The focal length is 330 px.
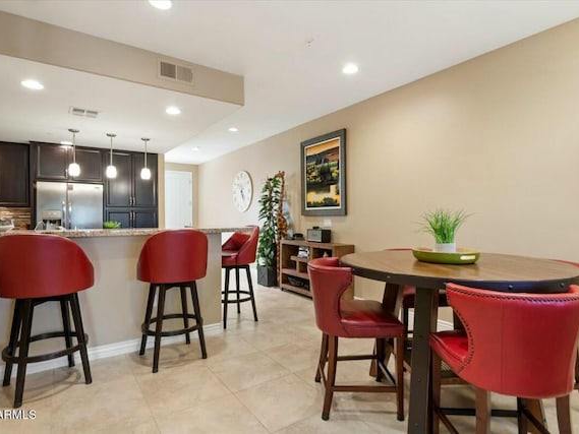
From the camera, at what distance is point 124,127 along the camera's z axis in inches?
166

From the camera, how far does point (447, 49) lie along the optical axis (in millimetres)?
2863

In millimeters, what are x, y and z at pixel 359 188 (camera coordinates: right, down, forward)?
(905, -367, 4216)

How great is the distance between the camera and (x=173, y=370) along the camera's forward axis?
2415 mm

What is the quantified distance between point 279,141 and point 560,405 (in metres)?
4.90

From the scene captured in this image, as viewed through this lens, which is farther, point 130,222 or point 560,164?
point 130,222

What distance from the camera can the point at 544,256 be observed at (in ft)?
8.46

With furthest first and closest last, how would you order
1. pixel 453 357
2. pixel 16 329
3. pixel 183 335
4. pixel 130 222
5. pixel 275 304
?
pixel 130 222 → pixel 275 304 → pixel 183 335 → pixel 16 329 → pixel 453 357

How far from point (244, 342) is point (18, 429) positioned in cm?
162

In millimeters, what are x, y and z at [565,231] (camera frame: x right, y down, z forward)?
(2087, 108, 2479)

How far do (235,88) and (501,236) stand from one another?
113 inches

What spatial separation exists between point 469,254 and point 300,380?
4.54ft

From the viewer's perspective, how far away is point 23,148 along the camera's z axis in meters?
5.01

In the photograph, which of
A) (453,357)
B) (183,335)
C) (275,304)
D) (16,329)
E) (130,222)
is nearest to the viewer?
(453,357)

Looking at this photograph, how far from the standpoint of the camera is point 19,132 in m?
4.38

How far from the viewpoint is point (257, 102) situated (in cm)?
416

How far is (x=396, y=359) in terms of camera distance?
184 cm

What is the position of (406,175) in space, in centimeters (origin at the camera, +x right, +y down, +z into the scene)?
(130, -46, 364)

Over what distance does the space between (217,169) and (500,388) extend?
730cm

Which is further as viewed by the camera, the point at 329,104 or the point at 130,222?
the point at 130,222

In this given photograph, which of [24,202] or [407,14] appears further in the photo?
[24,202]

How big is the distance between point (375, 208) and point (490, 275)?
2.58 m

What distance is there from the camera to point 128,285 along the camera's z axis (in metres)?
2.75
